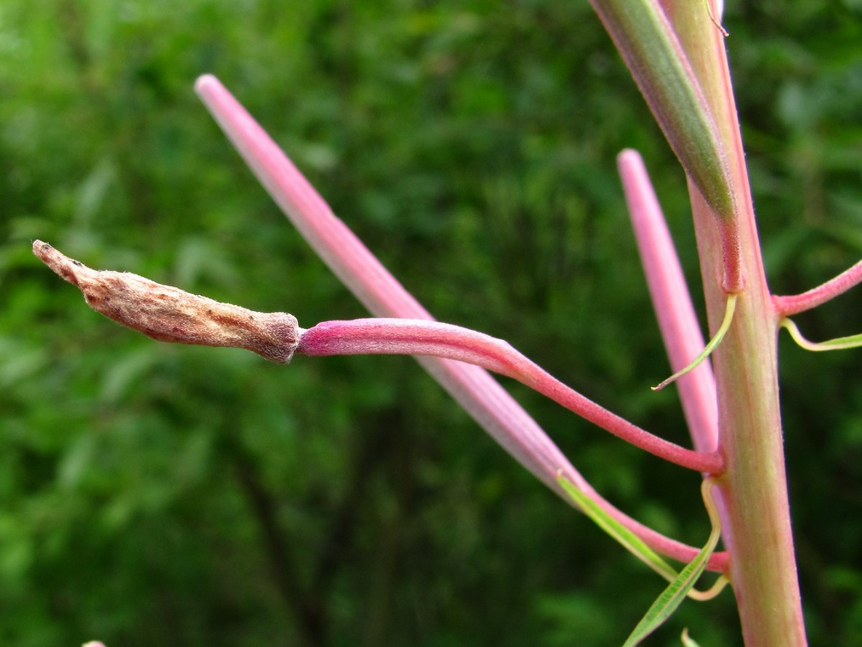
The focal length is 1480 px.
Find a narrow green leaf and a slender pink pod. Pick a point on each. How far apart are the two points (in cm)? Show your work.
Narrow green leaf: pixel (673, 590), depth ≈ 12.9 cm
Slender pink pod: pixel (403, 304), depth ≈ 13.8 cm
Offset across the image ≈ 3.4 cm
Depth offset = 13.8 - 12.9 = 0.9 cm
Straight-line distance = √(offset across the image² + depth offset²) = √(3.4² + 0.9²) = 3.5 cm
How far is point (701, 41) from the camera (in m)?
0.126
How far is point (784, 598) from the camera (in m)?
0.130
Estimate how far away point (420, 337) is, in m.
0.123
